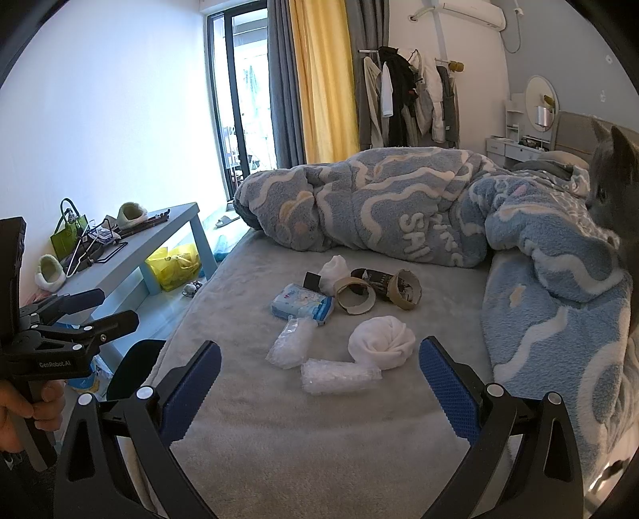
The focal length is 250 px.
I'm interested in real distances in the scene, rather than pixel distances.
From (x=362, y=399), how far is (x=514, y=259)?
0.28 meters

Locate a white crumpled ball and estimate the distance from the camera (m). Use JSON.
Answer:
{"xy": [382, 341], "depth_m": 0.219}

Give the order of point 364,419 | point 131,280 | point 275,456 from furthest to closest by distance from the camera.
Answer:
point 131,280 > point 364,419 > point 275,456

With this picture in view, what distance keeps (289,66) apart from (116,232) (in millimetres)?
1773

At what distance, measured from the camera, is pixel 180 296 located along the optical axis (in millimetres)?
1149

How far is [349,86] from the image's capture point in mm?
1568

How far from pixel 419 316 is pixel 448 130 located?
1.97m

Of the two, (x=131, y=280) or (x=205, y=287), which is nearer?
(x=205, y=287)

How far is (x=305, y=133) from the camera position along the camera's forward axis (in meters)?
1.79

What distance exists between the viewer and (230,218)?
6.716ft

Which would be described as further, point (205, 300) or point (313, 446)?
point (205, 300)

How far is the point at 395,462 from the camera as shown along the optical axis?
144mm

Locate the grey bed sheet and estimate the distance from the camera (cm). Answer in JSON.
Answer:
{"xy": [280, 419], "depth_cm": 18.7}

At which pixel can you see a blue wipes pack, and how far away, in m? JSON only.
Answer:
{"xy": [302, 306], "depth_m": 0.300}

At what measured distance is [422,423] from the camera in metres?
0.17

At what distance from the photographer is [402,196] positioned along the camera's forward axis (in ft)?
1.34

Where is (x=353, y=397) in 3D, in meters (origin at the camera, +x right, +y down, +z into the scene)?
(0.032, 0.119, 0.206)

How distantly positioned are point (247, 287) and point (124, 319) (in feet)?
0.78

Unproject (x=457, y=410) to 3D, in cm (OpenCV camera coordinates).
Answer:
(5.1, 5.2, 6.9)

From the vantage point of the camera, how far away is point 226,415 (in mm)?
191
